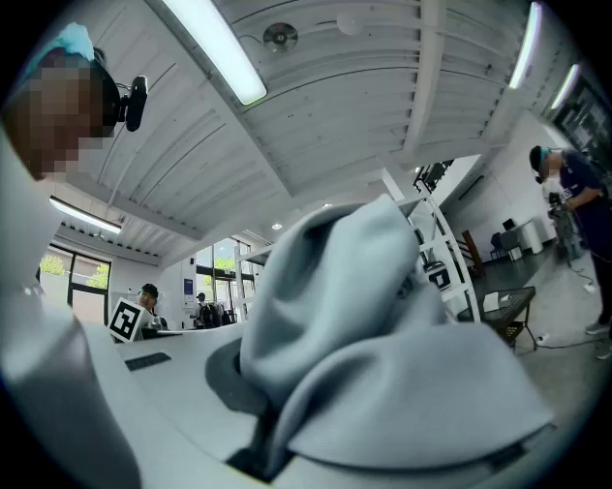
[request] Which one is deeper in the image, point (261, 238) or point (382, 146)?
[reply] point (261, 238)
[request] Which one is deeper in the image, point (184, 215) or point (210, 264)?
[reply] point (210, 264)
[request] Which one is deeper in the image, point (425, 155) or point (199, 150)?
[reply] point (425, 155)
